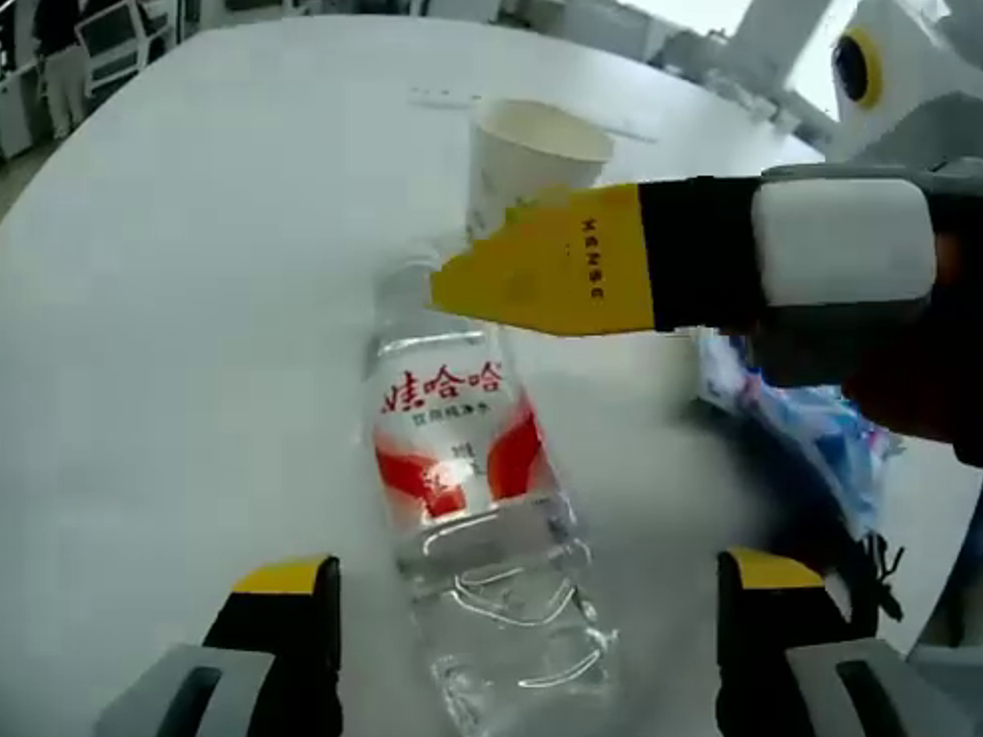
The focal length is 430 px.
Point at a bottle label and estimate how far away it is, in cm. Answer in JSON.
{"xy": [454, 432], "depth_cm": 10.5}
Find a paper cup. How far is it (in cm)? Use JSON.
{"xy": [550, 136], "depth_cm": 19.9}
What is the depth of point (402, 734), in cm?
9.8
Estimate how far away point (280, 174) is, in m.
0.232
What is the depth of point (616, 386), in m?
0.202
